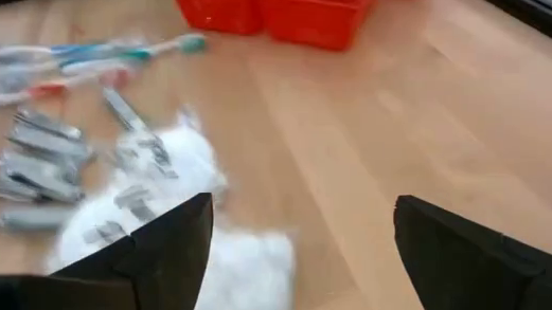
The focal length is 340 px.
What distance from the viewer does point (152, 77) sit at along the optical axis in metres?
0.339

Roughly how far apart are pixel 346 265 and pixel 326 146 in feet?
0.316

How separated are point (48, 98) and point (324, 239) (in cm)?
29.5

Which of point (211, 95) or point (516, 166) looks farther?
point (211, 95)

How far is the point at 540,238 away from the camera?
217 millimetres

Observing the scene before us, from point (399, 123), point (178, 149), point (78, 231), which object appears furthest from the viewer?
point (399, 123)

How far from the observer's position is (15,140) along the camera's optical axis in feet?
0.936

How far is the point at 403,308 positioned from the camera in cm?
19.3

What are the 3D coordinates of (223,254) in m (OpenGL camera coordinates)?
(-0.032, -0.060, -0.206)

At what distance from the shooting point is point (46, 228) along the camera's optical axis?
22.9 centimetres

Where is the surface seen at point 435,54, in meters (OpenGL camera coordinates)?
(0.160, 0.101, -0.344)

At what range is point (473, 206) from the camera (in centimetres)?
23.3

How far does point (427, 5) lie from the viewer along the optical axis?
0.407 meters

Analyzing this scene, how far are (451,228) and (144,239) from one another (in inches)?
2.69

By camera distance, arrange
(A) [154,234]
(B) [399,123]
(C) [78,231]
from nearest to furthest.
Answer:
(A) [154,234] < (C) [78,231] < (B) [399,123]

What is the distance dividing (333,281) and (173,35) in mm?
322

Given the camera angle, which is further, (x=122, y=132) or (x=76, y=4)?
(x=76, y=4)

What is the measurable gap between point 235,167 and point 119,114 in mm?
126

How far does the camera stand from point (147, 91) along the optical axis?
0.326 metres

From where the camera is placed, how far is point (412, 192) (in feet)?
0.796

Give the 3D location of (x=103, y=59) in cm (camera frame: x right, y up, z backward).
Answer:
(-18.4, 10.1, -35.4)

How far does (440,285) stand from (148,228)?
6.9cm

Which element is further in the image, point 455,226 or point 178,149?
point 178,149
